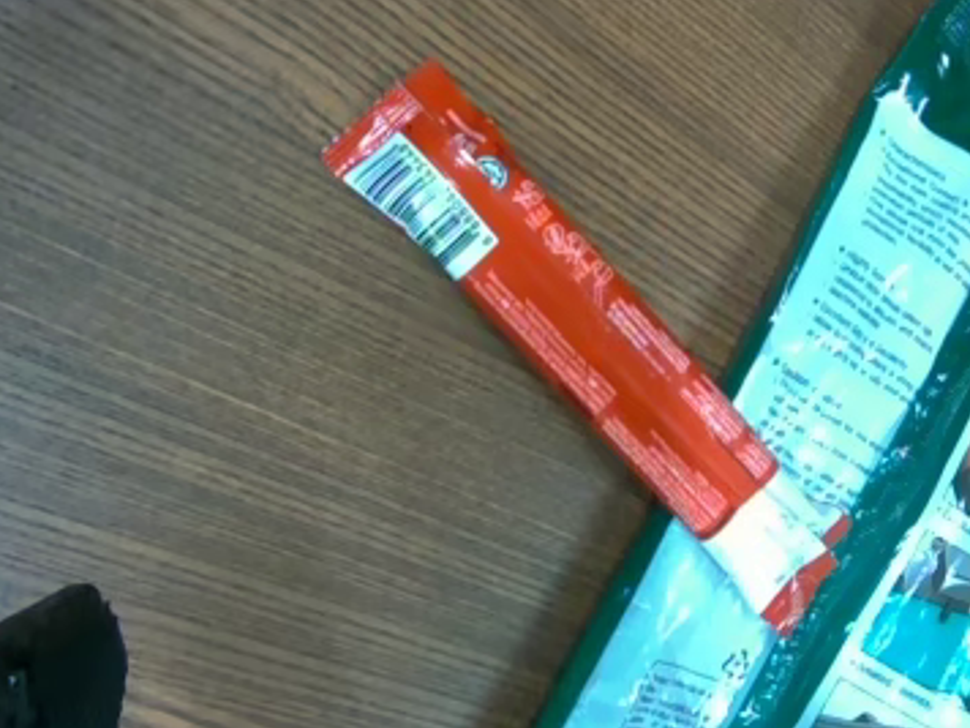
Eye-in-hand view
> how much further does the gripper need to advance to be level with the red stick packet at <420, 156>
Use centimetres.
about 12 centimetres
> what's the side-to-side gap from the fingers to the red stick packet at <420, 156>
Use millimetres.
left: 35 millimetres
